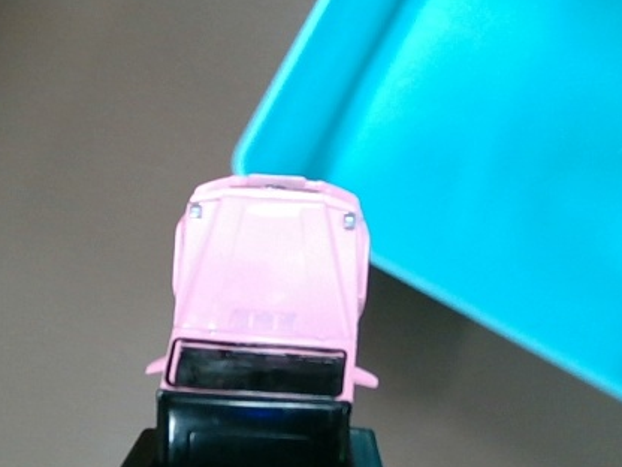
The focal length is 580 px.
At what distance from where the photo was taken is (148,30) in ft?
1.103

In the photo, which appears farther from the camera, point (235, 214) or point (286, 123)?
point (286, 123)

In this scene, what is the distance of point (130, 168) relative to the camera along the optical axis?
331mm

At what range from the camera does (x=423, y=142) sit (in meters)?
0.319

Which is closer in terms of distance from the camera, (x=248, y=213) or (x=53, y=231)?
(x=248, y=213)

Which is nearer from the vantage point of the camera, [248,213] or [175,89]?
[248,213]

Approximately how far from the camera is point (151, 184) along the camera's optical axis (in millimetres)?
329

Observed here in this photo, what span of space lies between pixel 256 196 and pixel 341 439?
64mm

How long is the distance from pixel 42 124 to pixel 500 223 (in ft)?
0.875

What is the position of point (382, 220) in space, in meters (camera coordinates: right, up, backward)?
(0.039, 0.007, -0.318)

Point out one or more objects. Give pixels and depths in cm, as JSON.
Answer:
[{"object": "jeep", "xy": [266, 294], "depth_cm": 14.6}]

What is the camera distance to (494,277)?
311 millimetres

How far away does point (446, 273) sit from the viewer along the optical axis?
313mm

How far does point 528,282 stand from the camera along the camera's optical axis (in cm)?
31.0

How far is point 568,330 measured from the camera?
30.7cm

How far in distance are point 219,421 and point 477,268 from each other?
0.694 feet

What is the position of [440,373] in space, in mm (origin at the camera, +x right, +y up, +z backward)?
(69, -75, -310)

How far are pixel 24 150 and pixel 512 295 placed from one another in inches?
11.37
